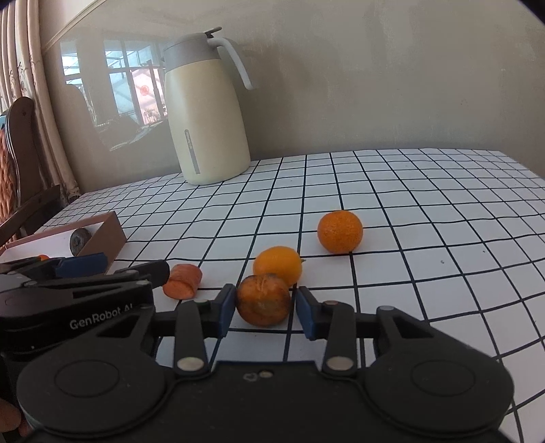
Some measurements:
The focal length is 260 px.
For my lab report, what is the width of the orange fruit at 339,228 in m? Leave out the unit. 0.039
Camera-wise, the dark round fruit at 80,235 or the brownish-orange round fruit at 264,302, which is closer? brownish-orange round fruit
